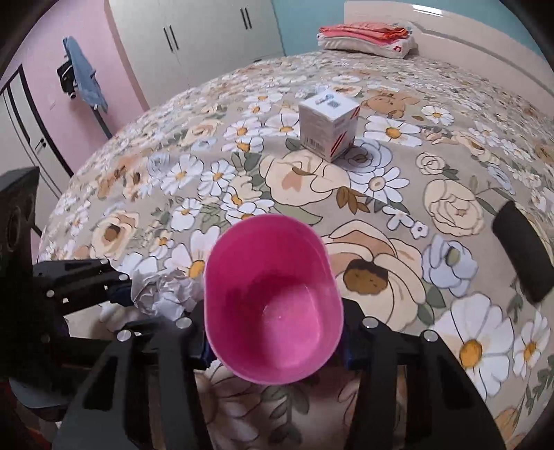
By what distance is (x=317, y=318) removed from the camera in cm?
10.1

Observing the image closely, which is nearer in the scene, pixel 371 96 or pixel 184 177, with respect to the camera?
pixel 184 177

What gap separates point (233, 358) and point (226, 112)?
16.01 inches

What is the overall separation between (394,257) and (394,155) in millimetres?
121

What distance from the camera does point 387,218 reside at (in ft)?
0.469

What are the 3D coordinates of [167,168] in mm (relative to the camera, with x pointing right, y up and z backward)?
(-155, 86, -256)

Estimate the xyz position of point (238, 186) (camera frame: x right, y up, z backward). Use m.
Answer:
(-0.039, 0.042, -0.194)

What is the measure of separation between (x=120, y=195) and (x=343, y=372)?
0.345 meters

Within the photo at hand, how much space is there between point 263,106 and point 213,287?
13.88 inches

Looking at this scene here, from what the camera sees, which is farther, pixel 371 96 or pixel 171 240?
pixel 371 96

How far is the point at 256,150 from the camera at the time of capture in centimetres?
22.8

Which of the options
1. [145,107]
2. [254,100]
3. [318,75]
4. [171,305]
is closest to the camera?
[171,305]

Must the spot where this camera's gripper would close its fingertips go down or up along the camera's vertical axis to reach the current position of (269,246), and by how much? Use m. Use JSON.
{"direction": "up", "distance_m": 0.029}

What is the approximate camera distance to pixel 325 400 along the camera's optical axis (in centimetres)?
8.2

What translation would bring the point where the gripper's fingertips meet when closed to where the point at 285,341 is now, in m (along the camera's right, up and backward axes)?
(0.002, -0.021, 0.029)

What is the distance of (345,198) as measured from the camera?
0.531 feet

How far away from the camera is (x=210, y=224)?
0.562 ft

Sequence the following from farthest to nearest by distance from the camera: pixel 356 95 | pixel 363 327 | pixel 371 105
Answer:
pixel 356 95 → pixel 371 105 → pixel 363 327

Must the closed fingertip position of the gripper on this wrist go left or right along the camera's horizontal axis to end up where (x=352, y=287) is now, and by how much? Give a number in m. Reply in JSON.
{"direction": "right", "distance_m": 0.043}

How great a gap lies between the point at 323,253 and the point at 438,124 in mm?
312

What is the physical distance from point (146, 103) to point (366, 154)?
192.4 cm

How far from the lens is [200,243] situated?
0.161 metres

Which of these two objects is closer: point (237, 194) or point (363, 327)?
point (363, 327)

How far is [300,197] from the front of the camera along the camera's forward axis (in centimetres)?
17.1

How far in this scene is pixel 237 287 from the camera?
0.105 metres

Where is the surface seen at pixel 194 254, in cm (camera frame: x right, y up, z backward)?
(-6.7, -1.9, -15.6)

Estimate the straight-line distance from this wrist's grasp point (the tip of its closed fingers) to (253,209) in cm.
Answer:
7.3
